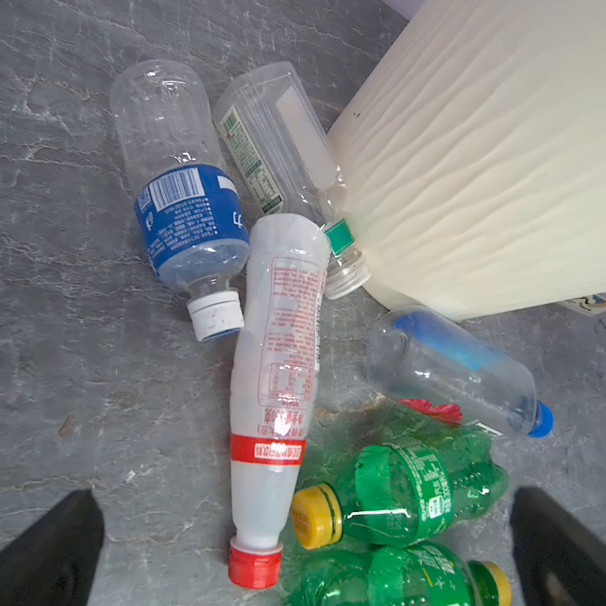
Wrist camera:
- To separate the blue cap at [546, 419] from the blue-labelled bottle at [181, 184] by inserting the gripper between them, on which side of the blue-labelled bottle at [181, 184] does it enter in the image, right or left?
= right
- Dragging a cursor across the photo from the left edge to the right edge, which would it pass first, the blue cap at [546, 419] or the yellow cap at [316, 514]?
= the yellow cap
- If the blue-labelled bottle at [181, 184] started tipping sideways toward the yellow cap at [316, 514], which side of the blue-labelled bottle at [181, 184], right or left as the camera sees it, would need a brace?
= right
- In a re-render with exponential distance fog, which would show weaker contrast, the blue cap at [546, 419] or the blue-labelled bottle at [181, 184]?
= the blue cap
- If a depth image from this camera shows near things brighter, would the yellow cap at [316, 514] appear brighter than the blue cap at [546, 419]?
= yes
